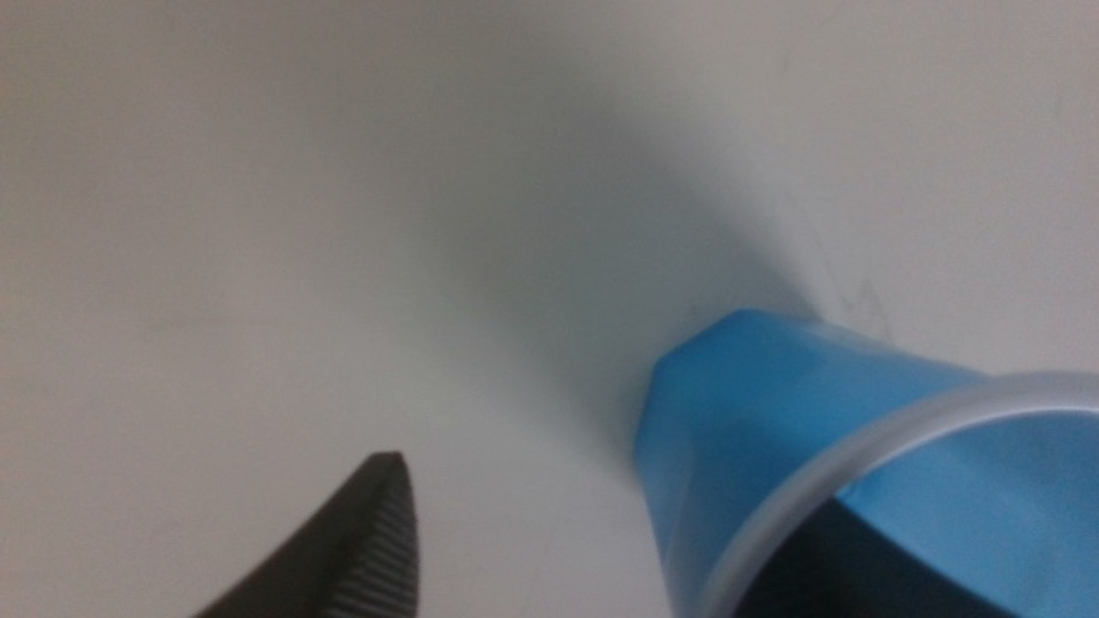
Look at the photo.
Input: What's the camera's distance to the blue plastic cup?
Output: 139 mm
